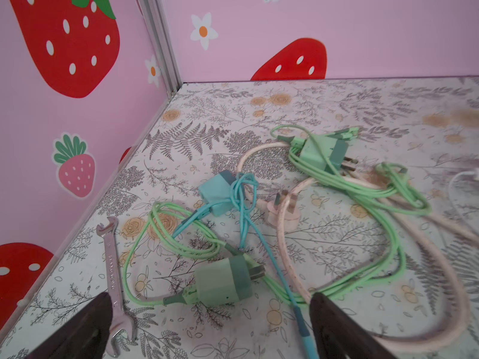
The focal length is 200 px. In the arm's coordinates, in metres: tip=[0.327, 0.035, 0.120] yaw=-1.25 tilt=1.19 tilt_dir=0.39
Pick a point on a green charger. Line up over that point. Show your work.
Green charger: pixel (220, 287)
Where the gripper would land: (233, 337)
Offset right in the picture ≈ -0.004 m
Offset up in the picture ≈ 0.028 m
Picture right, in the arm's axes = (cos(yaw), sin(yaw)) = (cos(-1.25), sin(-1.25)) = (0.315, -0.949)
Picture up, in the arm's axes = (-sin(yaw), cos(yaw)) = (0.949, 0.315)
Move = offset right * picture right + offset up * picture up = -0.004 * (0.315, -0.949) + 0.028 * (0.949, 0.315) = (0.025, 0.013) m
Target = tip + move = (0.327, 0.035) + (0.025, 0.013) = (0.352, 0.048) m
Length of the move = sqrt(0.025^2 + 0.013^2) = 0.028 m
Lined up before moving (within 0.02 m)? 0.028 >= 0.02, so no
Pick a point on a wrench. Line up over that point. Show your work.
Wrench: pixel (115, 280)
Where the gripper would land: (233, 337)
Offset right in the picture ≈ -0.126 m
Offset up in the picture ≈ 0.051 m
Picture right, in the arm's axes = (cos(yaw), sin(yaw)) = (cos(-1.25), sin(-1.25)) = (0.315, -0.949)
Picture up, in the arm's axes = (-sin(yaw), cos(yaw)) = (0.949, 0.315)
Move = offset right * picture right + offset up * picture up = -0.126 * (0.315, -0.949) + 0.051 * (0.949, 0.315) = (0.009, 0.136) m
Target = tip + move = (0.327, 0.035) + (0.009, 0.136) = (0.336, 0.171) m
Length of the move = sqrt(0.009^2 + 0.136^2) = 0.136 m
Lined up before moving (within 0.02 m)? 0.136 >= 0.02, so no
